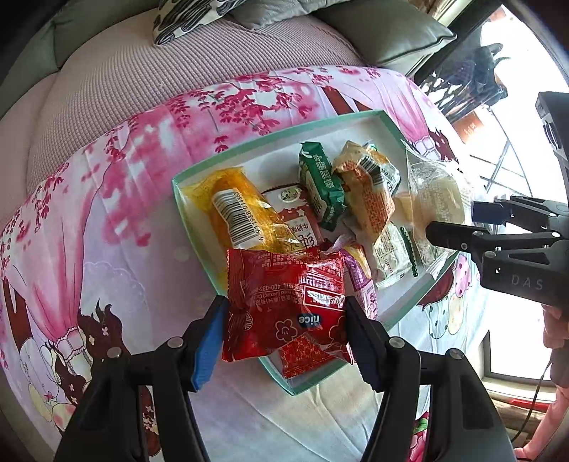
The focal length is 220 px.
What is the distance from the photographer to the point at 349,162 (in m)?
0.176

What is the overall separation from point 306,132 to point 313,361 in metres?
0.246

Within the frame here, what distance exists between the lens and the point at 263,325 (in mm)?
93

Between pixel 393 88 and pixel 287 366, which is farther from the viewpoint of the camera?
pixel 393 88

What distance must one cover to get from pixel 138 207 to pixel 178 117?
0.120m

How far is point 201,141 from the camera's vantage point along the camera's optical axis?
212 millimetres

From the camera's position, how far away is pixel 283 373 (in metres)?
0.189

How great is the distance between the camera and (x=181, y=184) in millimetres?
183

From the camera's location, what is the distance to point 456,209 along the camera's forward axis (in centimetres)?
12.5

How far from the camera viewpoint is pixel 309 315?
0.092 metres

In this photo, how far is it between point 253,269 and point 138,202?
174mm

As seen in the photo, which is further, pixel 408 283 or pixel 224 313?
pixel 408 283

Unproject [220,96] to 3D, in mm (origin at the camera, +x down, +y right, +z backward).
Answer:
(-189, -80, -223)

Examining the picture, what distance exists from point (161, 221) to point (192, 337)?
0.159 metres

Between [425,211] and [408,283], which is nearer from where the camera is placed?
[425,211]

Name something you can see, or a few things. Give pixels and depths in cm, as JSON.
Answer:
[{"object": "shallow mint-green tray", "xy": [199, 167], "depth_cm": 18.6}, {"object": "red snack packet", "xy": [285, 302], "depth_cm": 9.2}]

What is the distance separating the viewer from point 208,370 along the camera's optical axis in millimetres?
71

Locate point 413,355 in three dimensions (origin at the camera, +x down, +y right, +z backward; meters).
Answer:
(0.039, 0.045, -0.059)
